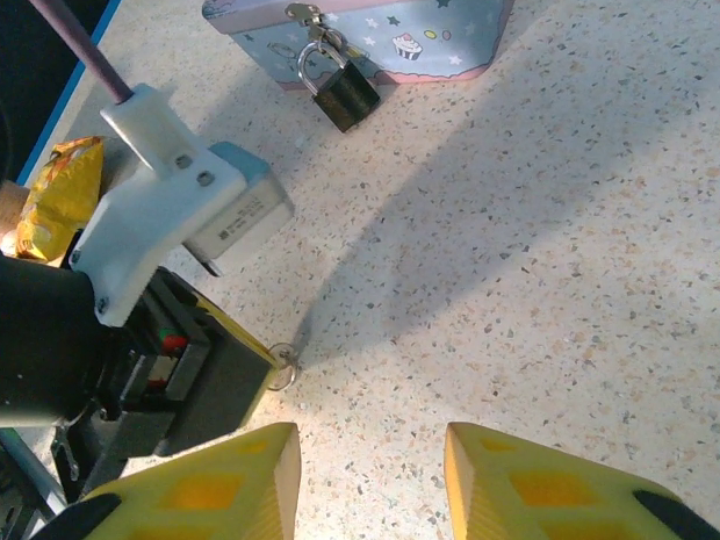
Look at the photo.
Question: In this image, which is closer: point x=409, y=461 or point x=355, y=235? Answer in a sentence.
Answer: Between point x=409, y=461 and point x=355, y=235, the lens is nearest to point x=409, y=461.

Question: In this image, which is closer: point x=251, y=88 or point x=78, y=257? Answer in a sentence.
Answer: Between point x=251, y=88 and point x=78, y=257, the lens is nearest to point x=78, y=257.

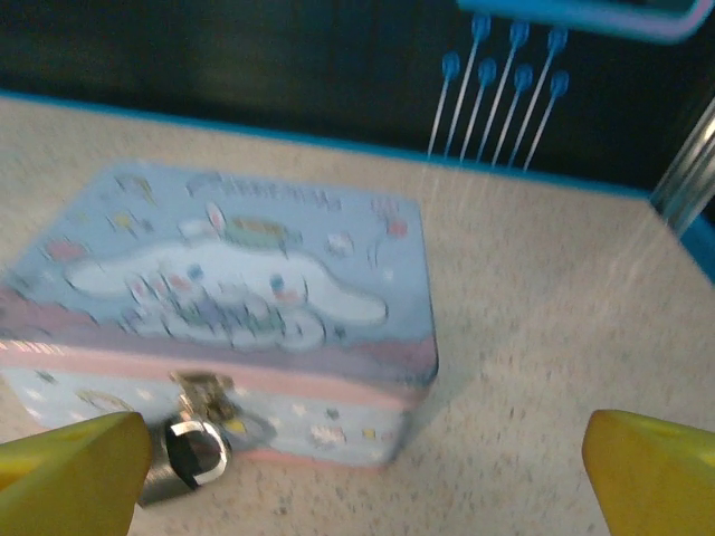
Question: In this image, which is closer: point x=665, y=399 or point x=569, y=493? Answer in a sentence.
Answer: Between point x=665, y=399 and point x=569, y=493, the lens is nearest to point x=569, y=493.

Question: In this image, which is closer: point x=419, y=76 or point x=480, y=308? Answer in a sentence.
Answer: Between point x=419, y=76 and point x=480, y=308, the lens is nearest to point x=480, y=308.

